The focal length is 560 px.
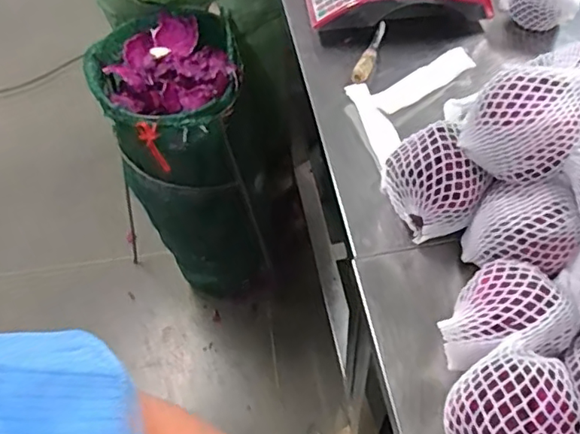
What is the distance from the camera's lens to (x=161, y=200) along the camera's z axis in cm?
127.9

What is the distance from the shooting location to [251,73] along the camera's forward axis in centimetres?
141.7

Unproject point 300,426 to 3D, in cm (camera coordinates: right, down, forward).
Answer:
(2.7, 50.7, 137.0)

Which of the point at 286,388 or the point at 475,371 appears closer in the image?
the point at 475,371

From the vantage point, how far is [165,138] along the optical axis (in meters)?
1.097

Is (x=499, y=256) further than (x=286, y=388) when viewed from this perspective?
No

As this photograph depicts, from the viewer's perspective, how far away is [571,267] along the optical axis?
60.9 cm

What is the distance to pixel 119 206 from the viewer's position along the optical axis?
174.4 cm

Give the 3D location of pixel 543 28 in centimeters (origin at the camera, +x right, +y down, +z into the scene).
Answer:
(45.9, -34.3, 98.3)

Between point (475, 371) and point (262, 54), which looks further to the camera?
point (262, 54)

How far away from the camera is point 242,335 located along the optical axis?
1502mm

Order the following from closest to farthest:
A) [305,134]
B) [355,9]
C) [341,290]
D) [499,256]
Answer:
[499,256], [355,9], [341,290], [305,134]

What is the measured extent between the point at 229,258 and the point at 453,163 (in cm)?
85.7

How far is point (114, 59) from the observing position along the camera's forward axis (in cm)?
120.6

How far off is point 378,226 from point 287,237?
0.814m

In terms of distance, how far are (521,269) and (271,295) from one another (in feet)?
3.311

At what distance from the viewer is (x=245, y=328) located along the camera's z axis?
1.510 meters

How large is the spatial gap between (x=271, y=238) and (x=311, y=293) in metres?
0.197

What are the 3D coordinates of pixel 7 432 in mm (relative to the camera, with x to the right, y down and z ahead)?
(-113, 87, 239)

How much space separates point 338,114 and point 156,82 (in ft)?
1.471

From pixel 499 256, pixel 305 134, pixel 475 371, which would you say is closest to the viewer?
pixel 475 371

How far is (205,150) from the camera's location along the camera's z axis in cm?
115.1

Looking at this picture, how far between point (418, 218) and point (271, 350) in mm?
889
